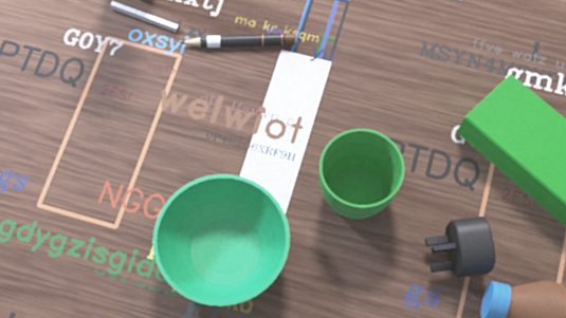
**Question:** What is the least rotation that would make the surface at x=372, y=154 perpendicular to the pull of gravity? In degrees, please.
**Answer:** 80

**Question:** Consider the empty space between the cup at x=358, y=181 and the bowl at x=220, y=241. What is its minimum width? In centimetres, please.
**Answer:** 3.6

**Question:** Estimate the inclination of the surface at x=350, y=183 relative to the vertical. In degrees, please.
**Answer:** 90

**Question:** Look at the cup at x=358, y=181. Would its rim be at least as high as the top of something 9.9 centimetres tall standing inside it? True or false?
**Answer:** False

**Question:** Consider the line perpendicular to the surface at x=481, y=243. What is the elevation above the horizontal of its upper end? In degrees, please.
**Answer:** 88

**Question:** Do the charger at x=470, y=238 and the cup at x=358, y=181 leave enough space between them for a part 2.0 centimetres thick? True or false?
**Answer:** True

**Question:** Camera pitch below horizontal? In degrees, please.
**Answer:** 67

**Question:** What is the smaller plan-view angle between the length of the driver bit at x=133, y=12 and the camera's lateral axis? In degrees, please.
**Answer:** 23

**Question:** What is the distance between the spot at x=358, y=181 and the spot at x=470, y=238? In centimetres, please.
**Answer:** 10.8

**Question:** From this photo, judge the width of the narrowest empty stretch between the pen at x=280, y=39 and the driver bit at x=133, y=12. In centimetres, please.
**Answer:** 1.2

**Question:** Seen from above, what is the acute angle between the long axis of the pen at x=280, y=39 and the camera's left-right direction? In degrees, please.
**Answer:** 1

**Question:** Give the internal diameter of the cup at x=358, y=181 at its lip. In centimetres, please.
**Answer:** 6.1

